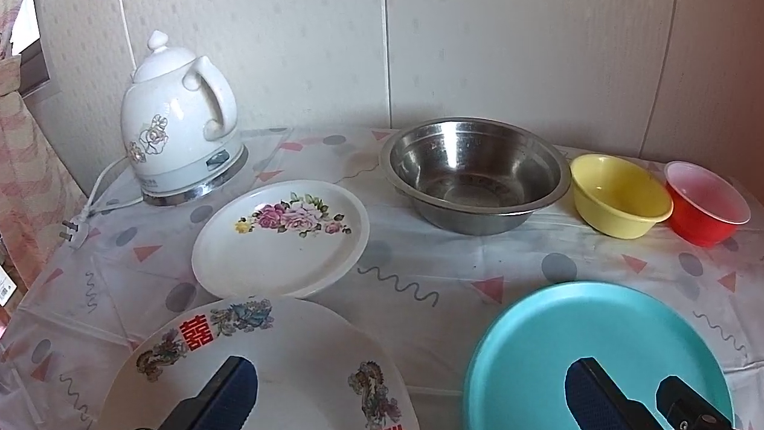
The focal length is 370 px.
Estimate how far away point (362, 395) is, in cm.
19.2
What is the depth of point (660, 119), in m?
0.451
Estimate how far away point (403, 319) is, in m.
0.262
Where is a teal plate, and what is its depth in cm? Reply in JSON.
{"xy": [540, 372], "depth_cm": 22.5}
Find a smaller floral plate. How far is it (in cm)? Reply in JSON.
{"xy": [281, 240], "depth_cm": 32.1}
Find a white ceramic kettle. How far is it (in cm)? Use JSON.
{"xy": [178, 125], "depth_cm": 32.4}
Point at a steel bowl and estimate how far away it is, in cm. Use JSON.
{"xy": [474, 173], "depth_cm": 39.8}
